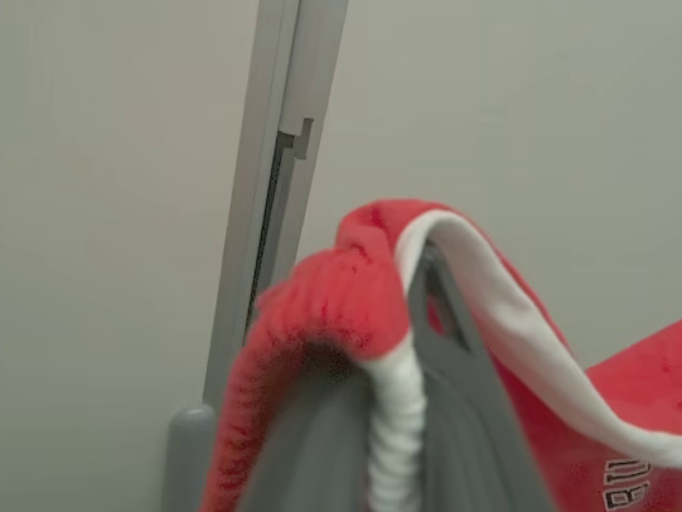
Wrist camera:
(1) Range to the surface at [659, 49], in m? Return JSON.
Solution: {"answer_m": 0.58}
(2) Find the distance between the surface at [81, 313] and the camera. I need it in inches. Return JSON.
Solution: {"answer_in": 18}
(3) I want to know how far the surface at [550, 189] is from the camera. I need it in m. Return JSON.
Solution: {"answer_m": 0.60}
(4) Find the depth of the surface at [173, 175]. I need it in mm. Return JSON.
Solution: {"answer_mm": 440}
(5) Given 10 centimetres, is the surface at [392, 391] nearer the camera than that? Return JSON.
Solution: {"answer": true}
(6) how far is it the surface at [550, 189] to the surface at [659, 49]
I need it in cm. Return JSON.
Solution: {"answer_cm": 18}
